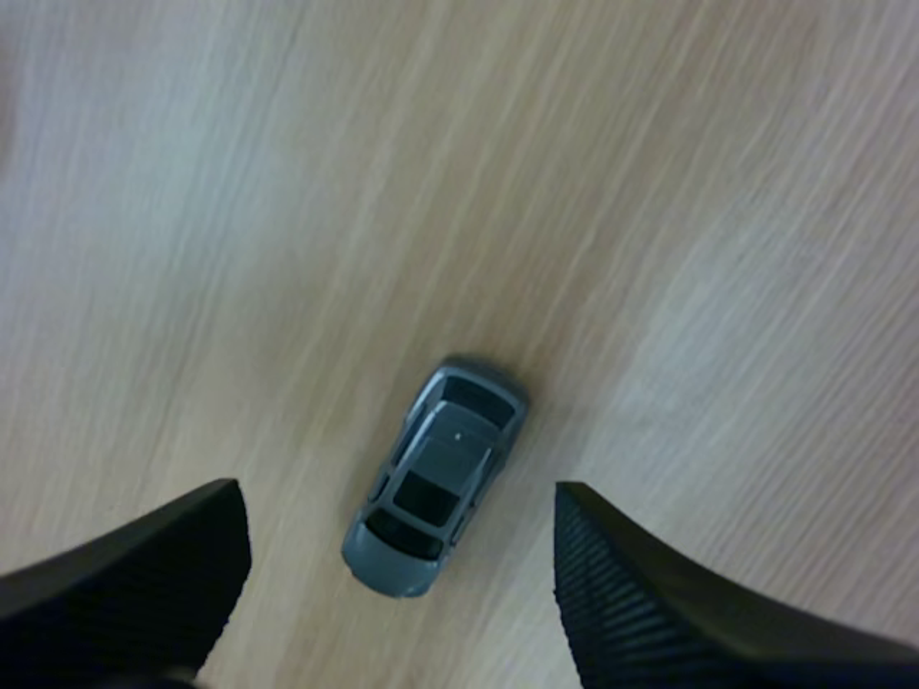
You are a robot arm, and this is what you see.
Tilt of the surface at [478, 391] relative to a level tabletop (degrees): 44
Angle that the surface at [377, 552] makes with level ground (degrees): 11
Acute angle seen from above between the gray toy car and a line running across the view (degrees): 64
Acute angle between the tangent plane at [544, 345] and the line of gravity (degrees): 90
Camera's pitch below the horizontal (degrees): 74
